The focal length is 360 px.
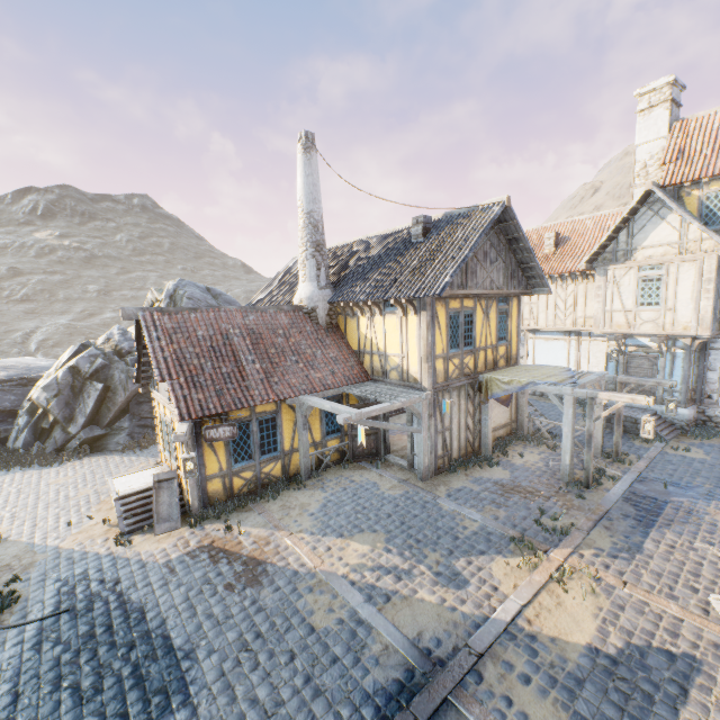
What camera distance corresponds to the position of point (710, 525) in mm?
8781

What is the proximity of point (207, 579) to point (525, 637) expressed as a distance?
6270 millimetres

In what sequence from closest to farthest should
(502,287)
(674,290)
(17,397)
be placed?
(502,287) → (674,290) → (17,397)

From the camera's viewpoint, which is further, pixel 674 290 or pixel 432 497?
pixel 674 290

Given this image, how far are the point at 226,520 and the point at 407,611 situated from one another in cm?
546

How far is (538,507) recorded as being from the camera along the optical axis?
9.85 metres

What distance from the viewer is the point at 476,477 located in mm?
11703

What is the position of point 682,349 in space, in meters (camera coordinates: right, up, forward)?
(13.04, 0.43, 14.57)

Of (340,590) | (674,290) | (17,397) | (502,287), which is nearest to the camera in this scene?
(340,590)

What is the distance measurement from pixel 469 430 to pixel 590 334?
1060 cm

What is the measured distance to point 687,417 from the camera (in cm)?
1450

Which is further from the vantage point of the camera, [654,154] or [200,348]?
[654,154]

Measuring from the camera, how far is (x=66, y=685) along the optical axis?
559 centimetres

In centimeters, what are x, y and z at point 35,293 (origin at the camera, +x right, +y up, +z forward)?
(-4928, 1016, 5466)

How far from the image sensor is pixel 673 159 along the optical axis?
14.6m

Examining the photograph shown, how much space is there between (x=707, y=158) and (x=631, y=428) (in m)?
10.8

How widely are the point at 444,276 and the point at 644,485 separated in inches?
341

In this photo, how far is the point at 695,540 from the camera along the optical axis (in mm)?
8281

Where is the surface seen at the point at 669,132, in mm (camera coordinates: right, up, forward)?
(13519, 9937, 15703)

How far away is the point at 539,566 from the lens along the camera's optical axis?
7602 millimetres

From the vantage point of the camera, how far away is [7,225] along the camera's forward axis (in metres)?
78.6

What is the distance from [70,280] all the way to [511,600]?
7927 cm

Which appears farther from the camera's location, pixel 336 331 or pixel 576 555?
pixel 336 331
